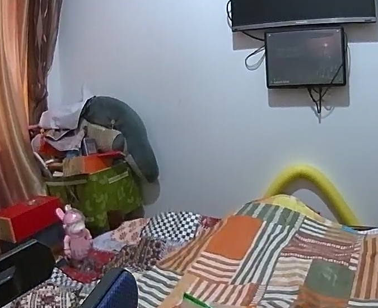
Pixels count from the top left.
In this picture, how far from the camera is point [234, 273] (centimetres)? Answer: 82.2 cm
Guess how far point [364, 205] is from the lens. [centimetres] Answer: 161.0 cm
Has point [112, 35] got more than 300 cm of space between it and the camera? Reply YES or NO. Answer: NO
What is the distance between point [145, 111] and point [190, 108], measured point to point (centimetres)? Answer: 30.8 cm
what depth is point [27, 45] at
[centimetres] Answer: 209.7 cm
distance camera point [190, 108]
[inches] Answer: 77.1 in
